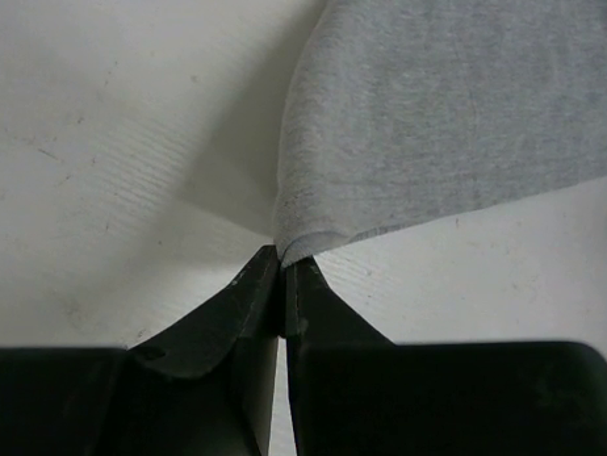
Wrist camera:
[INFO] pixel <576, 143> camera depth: 318 millimetres
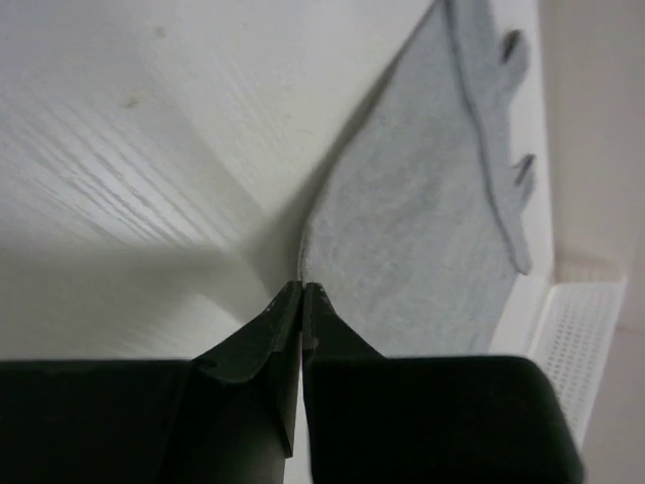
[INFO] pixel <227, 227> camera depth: 154 millimetres
